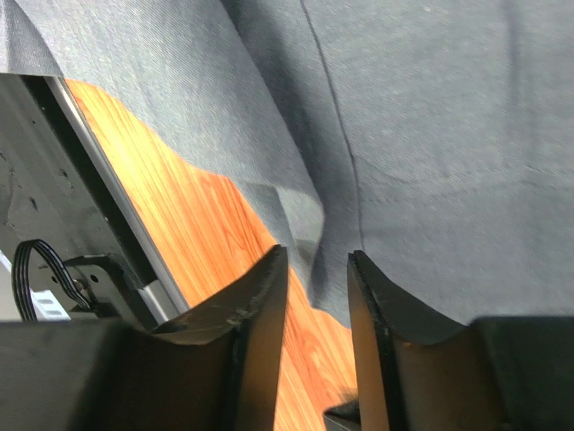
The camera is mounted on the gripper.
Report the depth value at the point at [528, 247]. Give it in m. 0.133
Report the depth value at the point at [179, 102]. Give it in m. 0.151
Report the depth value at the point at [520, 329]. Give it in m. 0.032
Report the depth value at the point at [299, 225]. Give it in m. 0.163
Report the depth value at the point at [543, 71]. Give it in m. 0.105
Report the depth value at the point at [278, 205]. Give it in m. 0.162
